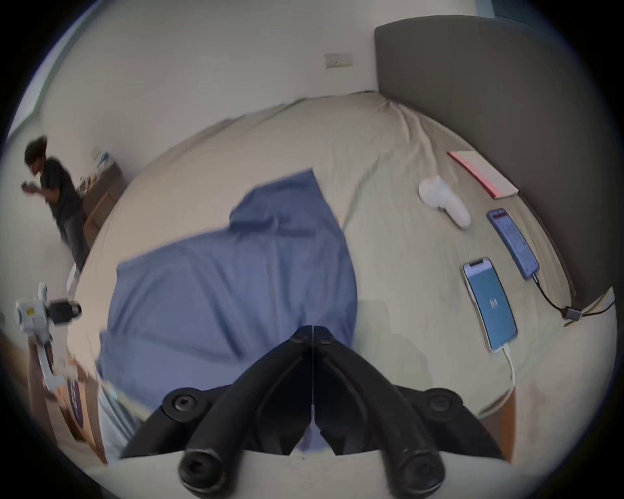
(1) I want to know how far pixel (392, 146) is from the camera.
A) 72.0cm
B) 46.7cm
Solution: B
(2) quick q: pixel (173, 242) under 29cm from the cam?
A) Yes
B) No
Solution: B
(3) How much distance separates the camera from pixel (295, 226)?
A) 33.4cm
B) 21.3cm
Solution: A
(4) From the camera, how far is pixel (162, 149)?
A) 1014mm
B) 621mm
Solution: A
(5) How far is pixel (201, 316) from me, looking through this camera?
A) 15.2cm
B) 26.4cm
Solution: B
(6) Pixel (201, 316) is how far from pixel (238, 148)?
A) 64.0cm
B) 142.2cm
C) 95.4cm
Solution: A
